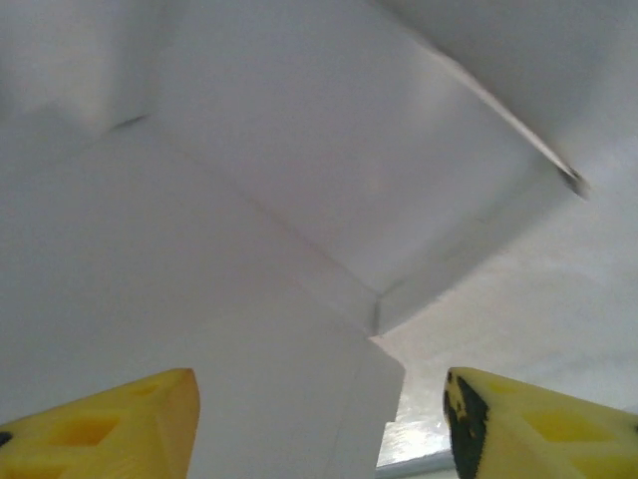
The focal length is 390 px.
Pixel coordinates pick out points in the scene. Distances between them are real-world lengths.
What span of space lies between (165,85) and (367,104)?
0.381 ft

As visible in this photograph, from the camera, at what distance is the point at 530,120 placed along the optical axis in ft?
0.57

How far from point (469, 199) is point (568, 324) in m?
0.10

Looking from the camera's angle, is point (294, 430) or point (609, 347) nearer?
point (294, 430)

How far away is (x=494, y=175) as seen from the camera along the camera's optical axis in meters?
0.19

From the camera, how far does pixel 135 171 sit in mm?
218

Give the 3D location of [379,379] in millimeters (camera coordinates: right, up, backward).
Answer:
(35, -76, -214)

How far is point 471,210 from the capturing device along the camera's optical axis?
0.667 ft

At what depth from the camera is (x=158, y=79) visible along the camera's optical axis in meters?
0.22

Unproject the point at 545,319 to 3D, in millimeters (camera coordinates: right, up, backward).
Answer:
(133, -45, -224)

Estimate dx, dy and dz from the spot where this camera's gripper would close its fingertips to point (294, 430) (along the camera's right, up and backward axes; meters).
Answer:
(-0.010, -0.050, -0.083)

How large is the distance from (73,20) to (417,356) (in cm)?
29.5

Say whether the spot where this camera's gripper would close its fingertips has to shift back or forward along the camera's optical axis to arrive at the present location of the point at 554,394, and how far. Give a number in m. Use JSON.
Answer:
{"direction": "back", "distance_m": 0.019}

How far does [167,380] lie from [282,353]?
0.12 metres

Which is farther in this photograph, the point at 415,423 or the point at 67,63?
the point at 415,423

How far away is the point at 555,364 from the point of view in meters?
0.24

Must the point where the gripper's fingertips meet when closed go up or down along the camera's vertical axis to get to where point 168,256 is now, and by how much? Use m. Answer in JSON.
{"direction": "up", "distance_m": 0.027}

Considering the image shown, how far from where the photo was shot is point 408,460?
1.120 ft

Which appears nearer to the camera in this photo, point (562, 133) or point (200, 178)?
point (562, 133)

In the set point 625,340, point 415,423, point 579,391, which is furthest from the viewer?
point 415,423

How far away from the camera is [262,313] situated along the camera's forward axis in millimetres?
202

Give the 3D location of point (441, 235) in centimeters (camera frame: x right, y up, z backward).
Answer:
(7.0, 0.3, -21.6)

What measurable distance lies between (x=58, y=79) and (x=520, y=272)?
0.30m

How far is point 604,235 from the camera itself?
188 mm

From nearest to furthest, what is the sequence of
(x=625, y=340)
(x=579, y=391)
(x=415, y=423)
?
(x=625, y=340) → (x=579, y=391) → (x=415, y=423)

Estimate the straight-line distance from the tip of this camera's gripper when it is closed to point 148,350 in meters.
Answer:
0.10

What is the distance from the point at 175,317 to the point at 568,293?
0.20m
